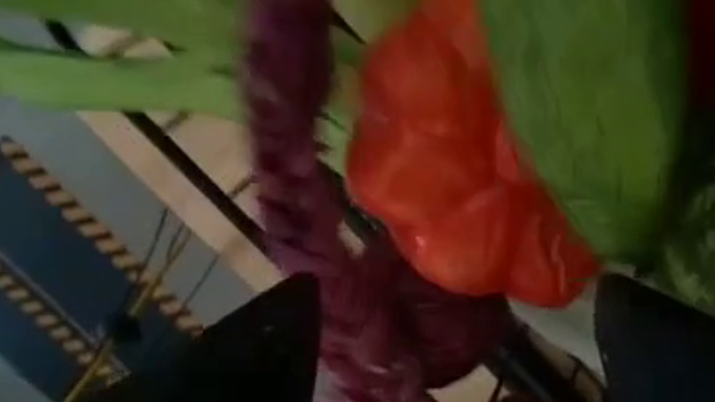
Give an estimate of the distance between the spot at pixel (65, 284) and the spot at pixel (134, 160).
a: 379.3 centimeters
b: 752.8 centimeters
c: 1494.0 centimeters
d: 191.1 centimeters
d: 191.1 centimeters
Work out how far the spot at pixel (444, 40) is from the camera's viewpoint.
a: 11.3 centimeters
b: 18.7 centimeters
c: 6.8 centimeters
a: 11.3 centimeters
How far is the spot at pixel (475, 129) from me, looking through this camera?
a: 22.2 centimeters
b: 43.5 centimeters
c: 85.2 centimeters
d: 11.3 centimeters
d: 11.3 centimeters
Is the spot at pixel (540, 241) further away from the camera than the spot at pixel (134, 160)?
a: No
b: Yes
a: No
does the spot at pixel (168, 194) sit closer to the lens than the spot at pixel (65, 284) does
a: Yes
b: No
a: Yes
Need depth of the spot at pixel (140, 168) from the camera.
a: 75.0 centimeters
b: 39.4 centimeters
b: 39.4 centimeters
